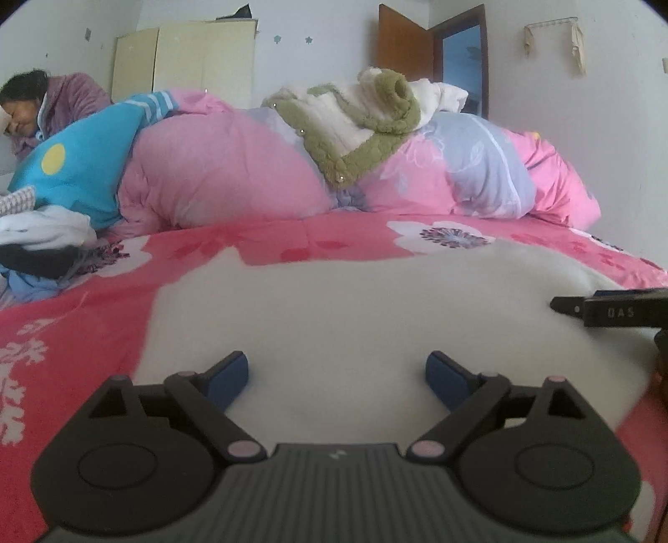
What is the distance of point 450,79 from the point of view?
7.520 ft

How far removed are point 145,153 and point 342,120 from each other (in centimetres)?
37.7

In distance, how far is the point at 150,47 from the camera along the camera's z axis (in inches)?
56.57

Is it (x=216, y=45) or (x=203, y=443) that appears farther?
(x=216, y=45)

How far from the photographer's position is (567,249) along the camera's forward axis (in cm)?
54.6

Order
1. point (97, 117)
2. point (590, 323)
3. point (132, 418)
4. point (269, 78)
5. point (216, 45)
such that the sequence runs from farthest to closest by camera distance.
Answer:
1. point (269, 78)
2. point (216, 45)
3. point (97, 117)
4. point (590, 323)
5. point (132, 418)

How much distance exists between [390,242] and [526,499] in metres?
0.464

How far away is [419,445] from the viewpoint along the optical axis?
2.40 inches

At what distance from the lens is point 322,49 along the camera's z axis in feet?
6.924

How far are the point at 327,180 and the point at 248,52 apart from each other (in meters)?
1.951

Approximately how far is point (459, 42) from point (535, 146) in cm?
228.2

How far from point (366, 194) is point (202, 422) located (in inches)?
25.27

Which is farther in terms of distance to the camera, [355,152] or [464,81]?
[464,81]

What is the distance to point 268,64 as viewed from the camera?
2.062 meters

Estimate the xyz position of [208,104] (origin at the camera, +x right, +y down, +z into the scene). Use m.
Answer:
(-0.289, -0.416, 0.584)

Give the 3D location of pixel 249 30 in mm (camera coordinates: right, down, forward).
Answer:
(-616, -1837, 1615)

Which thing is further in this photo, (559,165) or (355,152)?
(559,165)

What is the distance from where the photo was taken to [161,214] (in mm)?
503

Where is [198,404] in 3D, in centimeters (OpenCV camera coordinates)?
(-3.8, 3.3, 7.7)

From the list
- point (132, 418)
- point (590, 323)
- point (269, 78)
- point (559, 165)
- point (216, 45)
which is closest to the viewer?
point (132, 418)

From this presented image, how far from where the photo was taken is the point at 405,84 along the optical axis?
47.1cm

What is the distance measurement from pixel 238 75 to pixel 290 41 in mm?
681

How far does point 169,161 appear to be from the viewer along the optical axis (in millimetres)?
455
